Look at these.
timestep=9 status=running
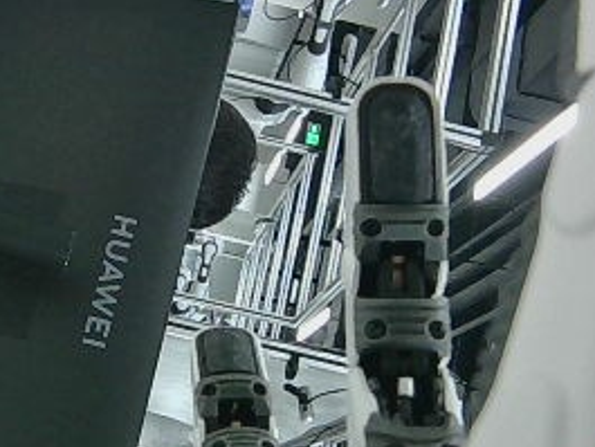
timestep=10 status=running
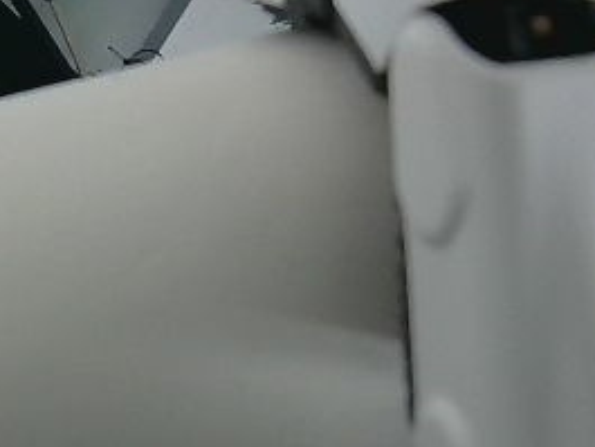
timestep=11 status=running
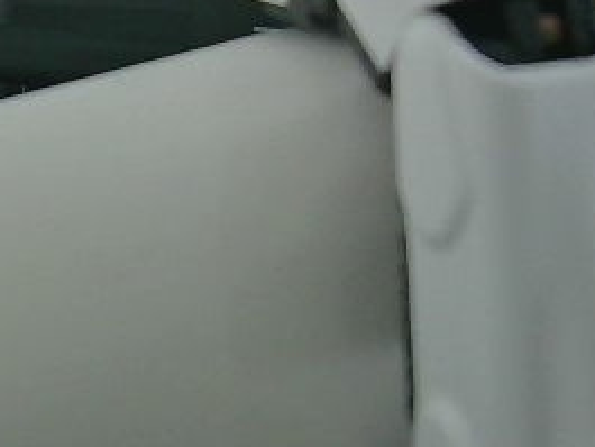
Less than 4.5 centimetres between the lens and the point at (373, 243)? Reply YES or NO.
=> NO.
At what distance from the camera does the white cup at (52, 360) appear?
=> 10.2 centimetres.
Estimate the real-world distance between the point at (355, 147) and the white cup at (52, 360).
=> 3.7 centimetres.
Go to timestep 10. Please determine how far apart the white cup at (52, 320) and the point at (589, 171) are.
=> 5.2 centimetres.
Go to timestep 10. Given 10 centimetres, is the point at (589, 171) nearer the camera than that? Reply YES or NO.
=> YES.
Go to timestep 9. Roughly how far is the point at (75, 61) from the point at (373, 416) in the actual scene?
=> 70.1 centimetres.
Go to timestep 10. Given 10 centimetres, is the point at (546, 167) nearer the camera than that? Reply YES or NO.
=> YES.
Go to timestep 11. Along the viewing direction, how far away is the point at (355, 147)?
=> 10.4 centimetres.
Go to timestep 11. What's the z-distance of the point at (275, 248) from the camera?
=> 10.3 centimetres.
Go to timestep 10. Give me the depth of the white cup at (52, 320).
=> 10.2 centimetres.
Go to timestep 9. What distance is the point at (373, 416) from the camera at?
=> 20.1 centimetres.
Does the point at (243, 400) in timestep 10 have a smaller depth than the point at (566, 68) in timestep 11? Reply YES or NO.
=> NO.
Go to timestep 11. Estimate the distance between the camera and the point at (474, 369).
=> 8.5 centimetres.
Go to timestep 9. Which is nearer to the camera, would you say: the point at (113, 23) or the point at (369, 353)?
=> The point at (369, 353).
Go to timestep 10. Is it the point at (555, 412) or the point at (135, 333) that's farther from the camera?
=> The point at (135, 333).
